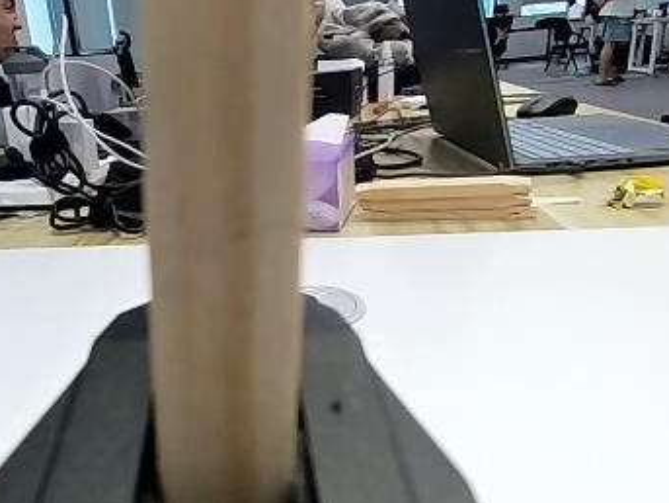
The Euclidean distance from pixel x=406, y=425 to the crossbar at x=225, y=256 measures 3.0 centimeters.
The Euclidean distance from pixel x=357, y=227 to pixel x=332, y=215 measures 3.2 centimeters.
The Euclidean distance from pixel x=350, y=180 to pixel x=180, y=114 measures 51.5 centimeters.
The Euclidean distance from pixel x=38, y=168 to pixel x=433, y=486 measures 66.0 centimeters.
